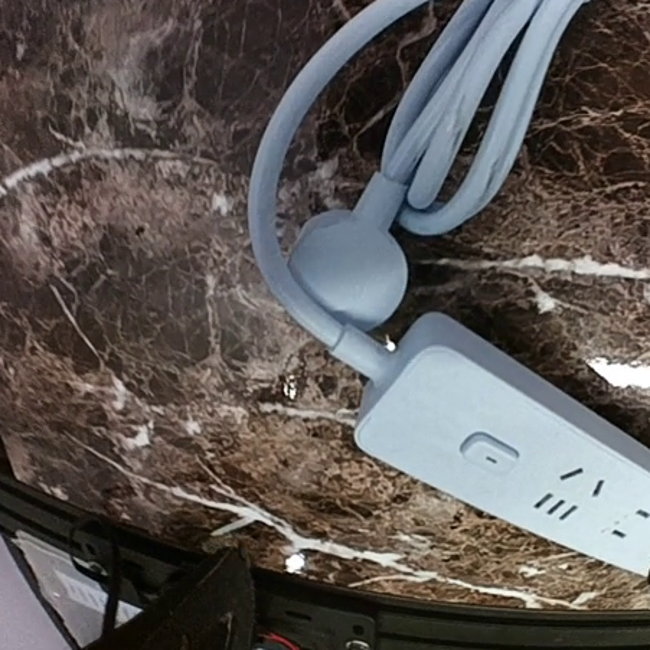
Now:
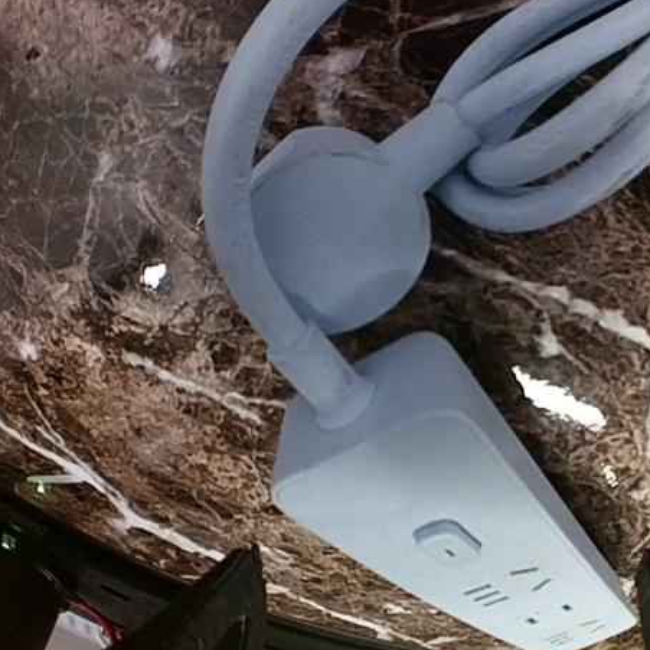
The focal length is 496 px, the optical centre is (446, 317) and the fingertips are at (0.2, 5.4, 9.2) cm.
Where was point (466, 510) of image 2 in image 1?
[485, 420]
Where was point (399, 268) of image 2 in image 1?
[391, 277]
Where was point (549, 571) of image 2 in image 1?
[595, 471]
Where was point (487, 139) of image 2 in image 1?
[410, 182]
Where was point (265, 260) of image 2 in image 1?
[310, 296]
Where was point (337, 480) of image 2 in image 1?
[388, 416]
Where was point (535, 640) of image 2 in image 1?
[638, 559]
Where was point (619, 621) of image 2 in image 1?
out of view
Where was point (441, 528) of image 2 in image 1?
[475, 439]
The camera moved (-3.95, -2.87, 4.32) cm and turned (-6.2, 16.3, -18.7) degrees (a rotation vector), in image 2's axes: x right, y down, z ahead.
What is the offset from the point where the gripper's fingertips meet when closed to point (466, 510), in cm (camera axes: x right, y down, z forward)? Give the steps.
Match in image 1: (485, 420)
Lens distortion: small
With the camera's turn undone = (485, 420) rotated by (6.2, -16.3, 18.7) degrees = (318, 352)
Parallax in y = 352 - 510 = -158 px
Pixels from centre = 352 - 317 = 35 px
Depth = (focal length × move down - pixels from centre × move ahead) / parallax = (496 × (-2.87) - 35 × 4.32) / (-158) = (-1423.52 - 151.2) / (-158) = -1574.72 / (-158) = 10.0 cm
Right of the camera ≈ 0.4 cm
Down from the camera ≈ 4.1 cm
Offset = (right, down, depth) - fingertips = (0.4, 4.1, 10.0) - (0.2, 5.4, 9.2) = (0.2, -1.3, 0.8) cm
Between the fingers? maybe
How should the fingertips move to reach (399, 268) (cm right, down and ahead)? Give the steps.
Match in image 1: (391, 277)
Lens distortion: small
With the camera's turn undone = (391, 277) rotated by (6.2, -16.3, 18.7) degrees = (267, 177)
Parallax in x = 267 - 399 = -132 px
Pixels from centre = 267 - 446 = -179 px
Depth = (focal length × move right - pixels from centre × move ahead) / parallax = (496 × (-3.95) - (-179) × 4.32) / (-132) = (-1959.2 - (-773.28)) / (-132) = -1185.92 / (-132) = 9.0 cm
Right of the camera = (x - centre x) × depth / focal length = (399 - 446) × 9.0 / 496 = -0.9 cm
Down from the camera = (y - centre y) × depth / focal length = (268 - 317) × 9.0 / 496 = -0.9 cm
Offset = (right, down, depth) - fingertips = (-0.9, -0.9, 9.0) - (0.2, 5.4, 9.2) = (-1.1, -6.3, -0.2) cm
Between the fingers? no
